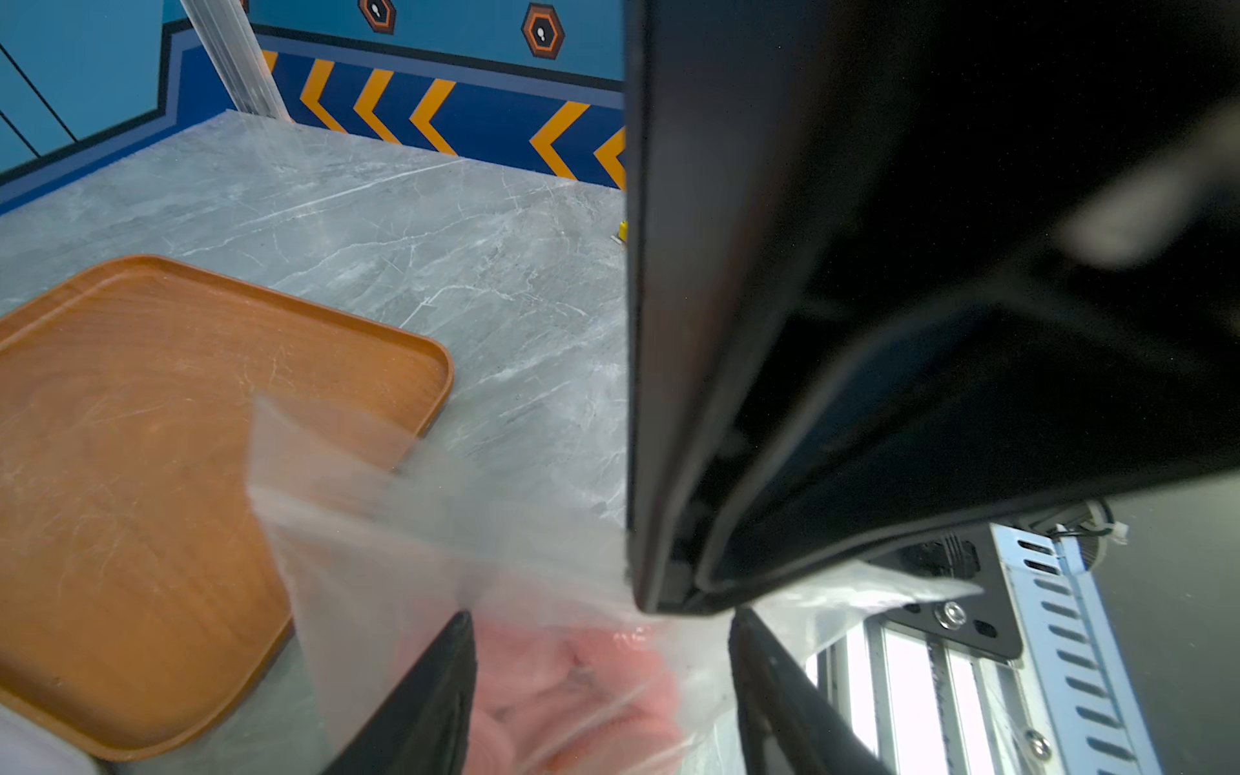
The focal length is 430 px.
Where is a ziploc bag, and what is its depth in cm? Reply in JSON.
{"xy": [557, 701], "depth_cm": 18.5}
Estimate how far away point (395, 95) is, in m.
0.541
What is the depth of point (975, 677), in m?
0.206
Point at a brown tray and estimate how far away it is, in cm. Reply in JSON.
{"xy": [144, 604], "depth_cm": 20.4}
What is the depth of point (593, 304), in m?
0.351
